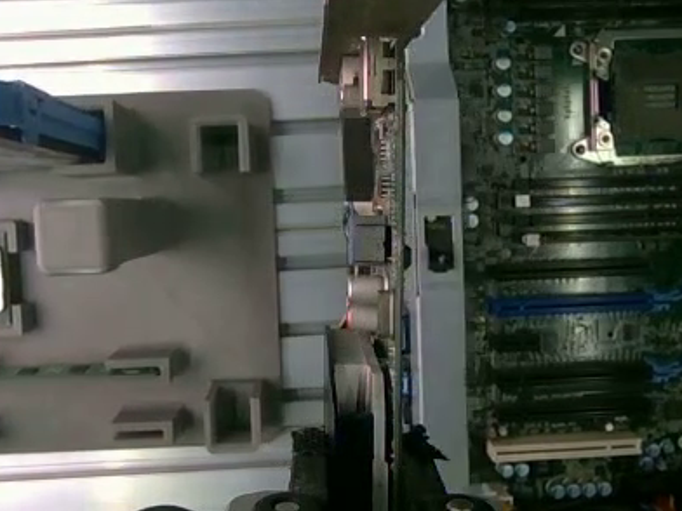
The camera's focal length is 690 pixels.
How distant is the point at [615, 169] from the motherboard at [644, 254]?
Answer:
5.2 centimetres
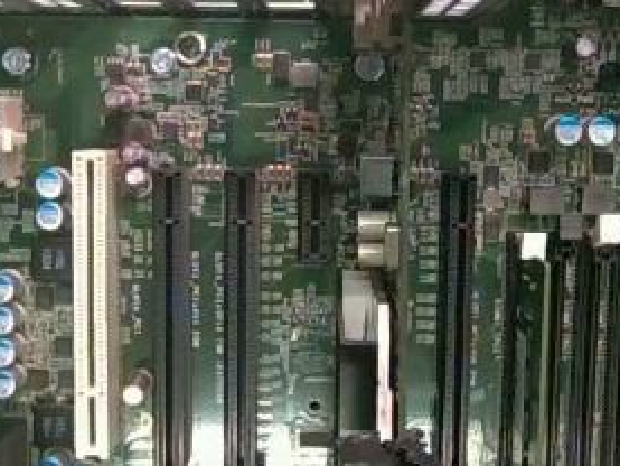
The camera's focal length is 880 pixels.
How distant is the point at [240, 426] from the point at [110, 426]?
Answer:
3.7 centimetres
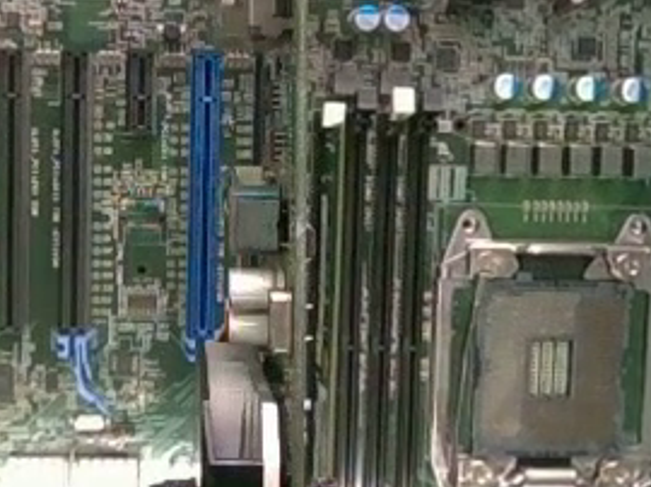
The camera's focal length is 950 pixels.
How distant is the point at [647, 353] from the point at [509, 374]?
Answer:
4.7 centimetres
